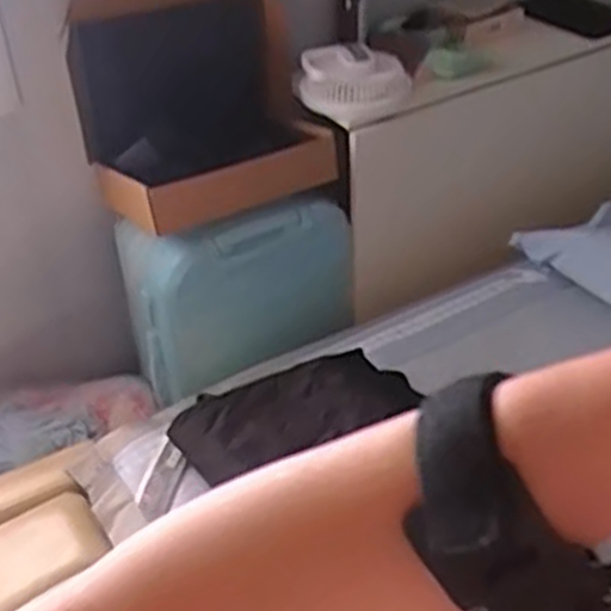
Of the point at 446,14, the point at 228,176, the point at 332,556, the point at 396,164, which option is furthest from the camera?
the point at 446,14

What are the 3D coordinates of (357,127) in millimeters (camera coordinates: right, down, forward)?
(92, -316, 1598)

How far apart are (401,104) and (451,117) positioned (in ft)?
0.324

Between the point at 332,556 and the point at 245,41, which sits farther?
the point at 245,41

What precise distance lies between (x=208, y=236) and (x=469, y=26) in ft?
2.309

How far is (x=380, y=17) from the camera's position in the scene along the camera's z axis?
1.785m

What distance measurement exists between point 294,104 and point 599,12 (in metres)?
0.666

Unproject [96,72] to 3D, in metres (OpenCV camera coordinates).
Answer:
(-0.363, -0.404, 1.559)

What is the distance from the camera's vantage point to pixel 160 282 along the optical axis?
1.560 m

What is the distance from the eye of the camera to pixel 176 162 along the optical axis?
167.7 centimetres

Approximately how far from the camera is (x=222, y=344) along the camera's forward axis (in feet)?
5.649

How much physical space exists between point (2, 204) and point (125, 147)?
0.922 ft

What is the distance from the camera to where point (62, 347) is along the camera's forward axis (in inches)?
77.56

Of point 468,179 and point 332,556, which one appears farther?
point 468,179

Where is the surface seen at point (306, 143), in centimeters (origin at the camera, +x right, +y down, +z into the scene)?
(0.1, -27.8, 154.9)

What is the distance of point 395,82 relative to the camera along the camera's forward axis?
1.587m

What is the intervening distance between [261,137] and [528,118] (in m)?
0.501

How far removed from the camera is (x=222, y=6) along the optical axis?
161.0 centimetres

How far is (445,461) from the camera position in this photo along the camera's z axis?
248 mm

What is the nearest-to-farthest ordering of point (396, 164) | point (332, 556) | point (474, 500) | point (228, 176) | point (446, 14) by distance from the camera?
point (474, 500) → point (332, 556) → point (228, 176) → point (396, 164) → point (446, 14)

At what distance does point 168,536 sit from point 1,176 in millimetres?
1513

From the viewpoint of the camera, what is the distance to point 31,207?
1745mm

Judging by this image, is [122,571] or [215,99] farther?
[215,99]
